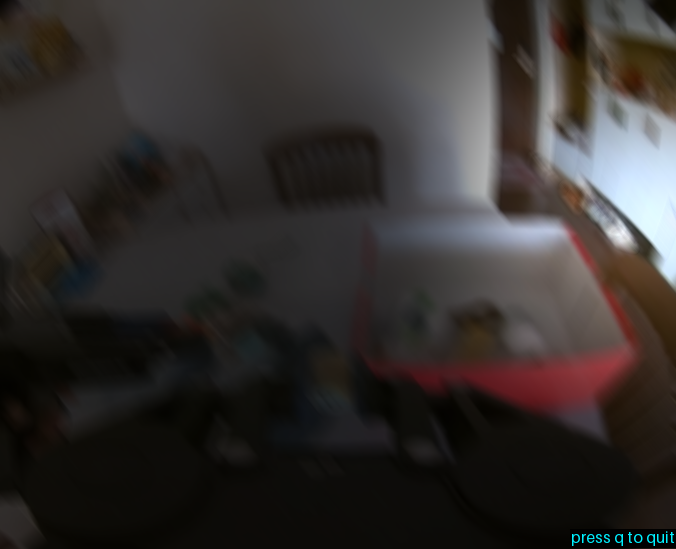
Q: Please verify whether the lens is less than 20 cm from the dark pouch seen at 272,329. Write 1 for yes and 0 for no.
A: 0
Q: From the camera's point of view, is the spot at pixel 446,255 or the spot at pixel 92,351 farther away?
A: spot at pixel 446,255
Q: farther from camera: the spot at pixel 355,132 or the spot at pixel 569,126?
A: spot at pixel 569,126
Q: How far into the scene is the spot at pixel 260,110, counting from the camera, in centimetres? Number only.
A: 115.2
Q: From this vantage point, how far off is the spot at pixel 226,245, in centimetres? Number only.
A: 65.8
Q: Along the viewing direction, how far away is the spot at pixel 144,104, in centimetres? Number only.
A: 110.8
